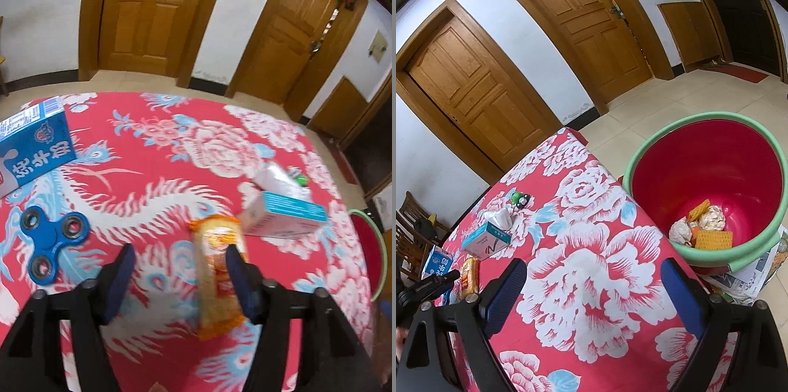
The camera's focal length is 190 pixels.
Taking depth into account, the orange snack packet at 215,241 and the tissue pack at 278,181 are 11.3 centimetres apart.
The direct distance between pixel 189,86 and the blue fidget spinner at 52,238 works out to 167.2 centimetres.
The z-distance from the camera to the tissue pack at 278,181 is 19.9 centimetres.
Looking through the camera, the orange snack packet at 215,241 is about 14.0 centimetres away.
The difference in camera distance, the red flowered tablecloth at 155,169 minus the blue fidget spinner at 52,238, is 7.7 centimetres.
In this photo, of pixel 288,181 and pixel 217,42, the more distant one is pixel 217,42.
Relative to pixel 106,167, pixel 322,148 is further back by 159.7 centimetres.
